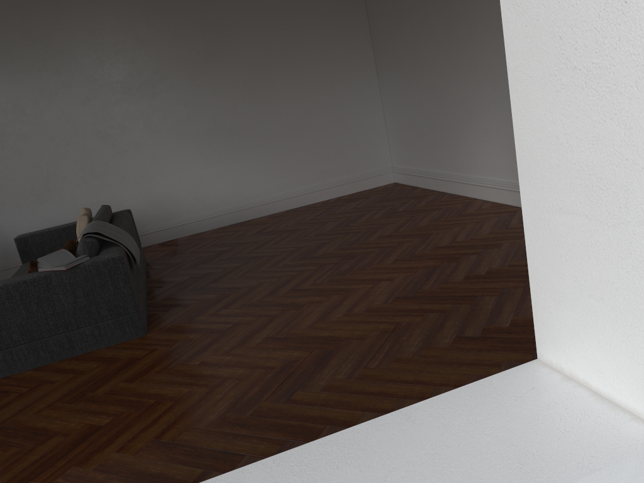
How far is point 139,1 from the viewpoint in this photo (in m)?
6.88

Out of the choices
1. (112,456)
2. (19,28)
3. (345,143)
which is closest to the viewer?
(112,456)

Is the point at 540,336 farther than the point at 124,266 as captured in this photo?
No

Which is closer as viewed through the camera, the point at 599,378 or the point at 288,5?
the point at 599,378

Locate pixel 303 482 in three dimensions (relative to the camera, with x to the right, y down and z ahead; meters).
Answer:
(-0.03, 0.35, 0.86)

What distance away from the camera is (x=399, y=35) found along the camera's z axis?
23.1ft

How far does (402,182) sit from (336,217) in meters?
1.70

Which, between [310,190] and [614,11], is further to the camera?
[310,190]

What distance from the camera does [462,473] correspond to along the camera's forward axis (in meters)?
0.81

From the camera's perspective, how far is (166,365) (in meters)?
3.59

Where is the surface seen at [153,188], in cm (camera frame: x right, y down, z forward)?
(-223, -86, 737)

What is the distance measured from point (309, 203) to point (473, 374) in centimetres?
554

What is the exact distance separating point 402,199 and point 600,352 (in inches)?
245

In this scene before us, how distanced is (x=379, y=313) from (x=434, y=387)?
105cm

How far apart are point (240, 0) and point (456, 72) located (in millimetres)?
3064

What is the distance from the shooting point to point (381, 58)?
7.71 meters

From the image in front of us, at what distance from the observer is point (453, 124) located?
639 cm

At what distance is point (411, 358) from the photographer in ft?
9.89

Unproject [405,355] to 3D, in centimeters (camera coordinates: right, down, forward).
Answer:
(46, 56, 306)

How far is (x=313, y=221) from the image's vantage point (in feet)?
22.5

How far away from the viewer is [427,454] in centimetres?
87

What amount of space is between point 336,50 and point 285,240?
3136 mm

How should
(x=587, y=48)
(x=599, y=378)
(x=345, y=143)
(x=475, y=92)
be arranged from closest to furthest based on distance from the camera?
(x=587, y=48) < (x=599, y=378) < (x=475, y=92) < (x=345, y=143)
